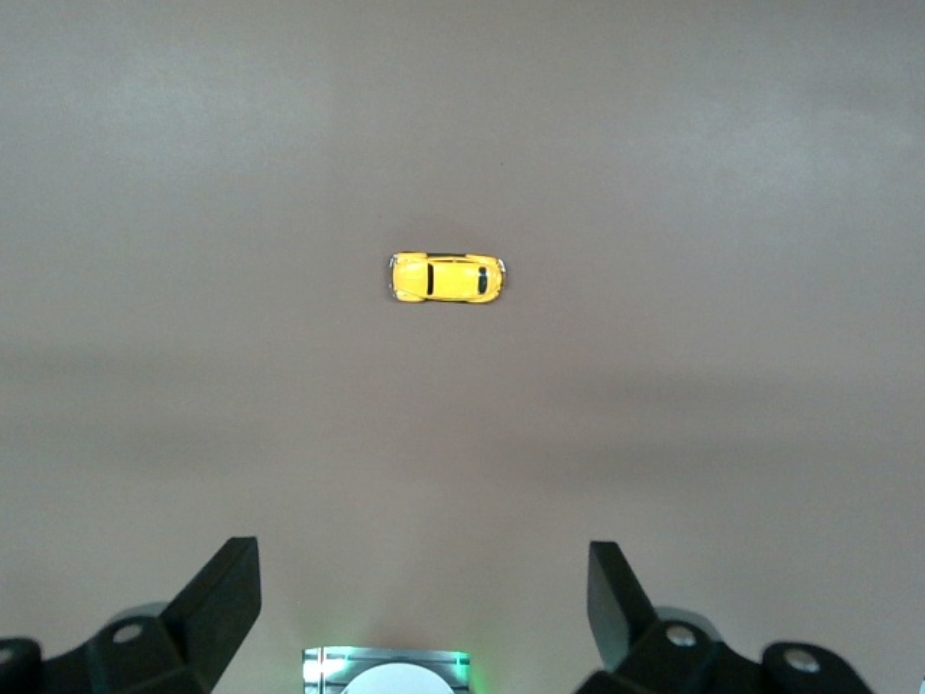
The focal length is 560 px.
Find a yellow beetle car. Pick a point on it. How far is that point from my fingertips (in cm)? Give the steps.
Where the fingertips would meet: at (429, 553), depth ≈ 16.4 cm
Yellow beetle car: at (467, 278), depth ≈ 53.6 cm
Ahead = object depth - fingertip depth = 53.6 - 16.4 = 37.2 cm
Right of the fingertips ≈ 1.2 cm
Down from the fingertips ≈ -12.8 cm
Straight-line distance = √(ahead² + right² + down²) = √(37.2² + 1.2² + (-12.8)²) = 39.4 cm
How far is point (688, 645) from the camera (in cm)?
10.1
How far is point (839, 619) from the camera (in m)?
0.672
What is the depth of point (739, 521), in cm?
63.6
